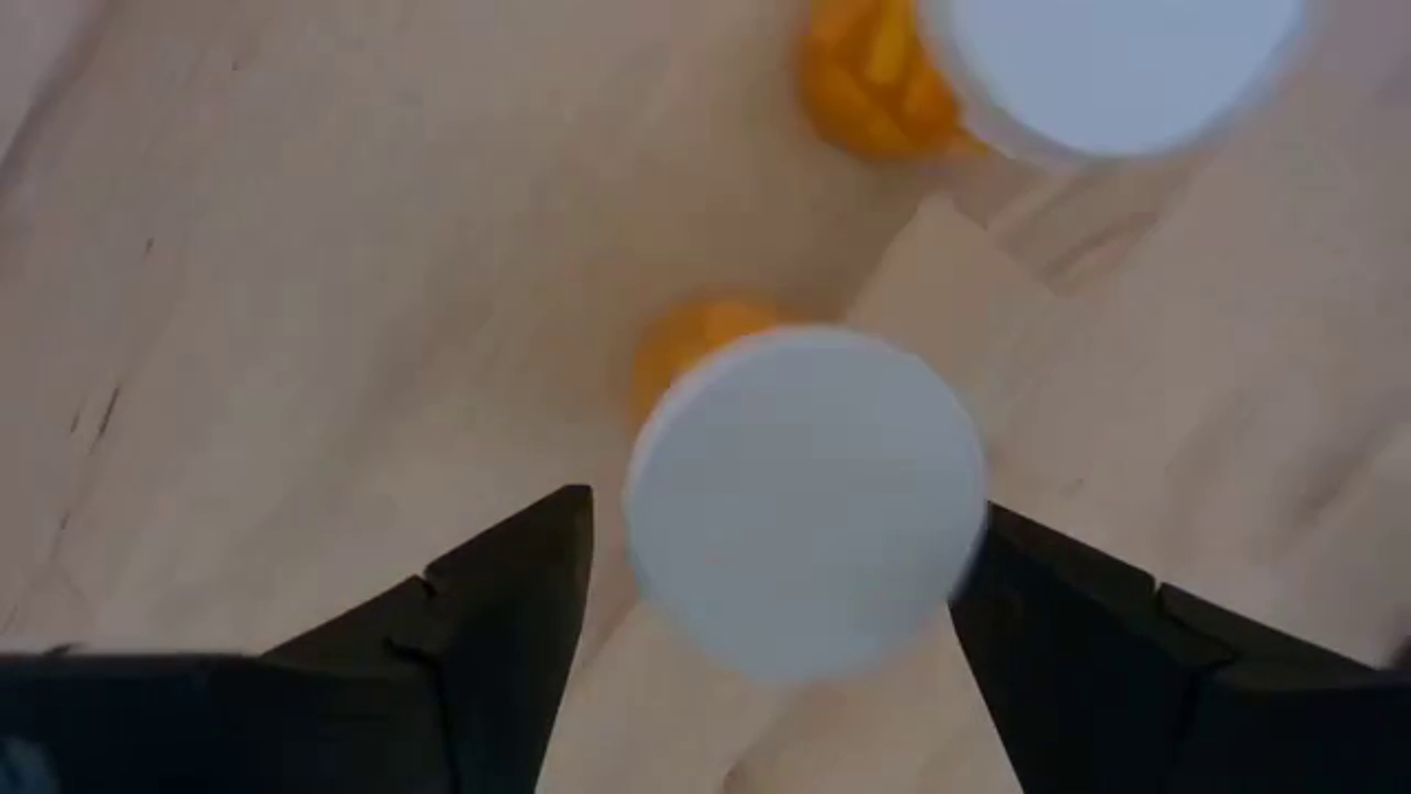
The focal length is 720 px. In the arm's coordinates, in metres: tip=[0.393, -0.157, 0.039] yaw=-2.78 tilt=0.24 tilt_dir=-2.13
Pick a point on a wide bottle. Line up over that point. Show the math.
Wide bottle: at (805, 497)
Spot straight below the gripper: (777, 528)
Offset right in the image ≈ -0.005 m, after correcting for the viewing angle (in raw pixels, the point is right of the landing spot)
Offset up in the image ≈ 0.015 m
Image right, in the arm's axes = (cos(yaw), sin(yaw)) = (cos(-2.78), sin(-2.78)) = (-0.935, -0.354)
Image up, in the arm's axes = (-sin(yaw), cos(yaw)) = (0.354, -0.935)
Move = offset right × image right + offset up × image up = -0.005 × (-0.935, -0.354) + 0.015 × (0.354, -0.935) = (0.010, -0.012) m
Goal = tip + move = (0.393, -0.157) + (0.010, -0.012) = (0.403, -0.169) m
Length of the move = √(0.010² + (-0.012)²) = 0.016 m
Lined up before moving (within 0.02 m)? 0.016 < 0.02, so yes
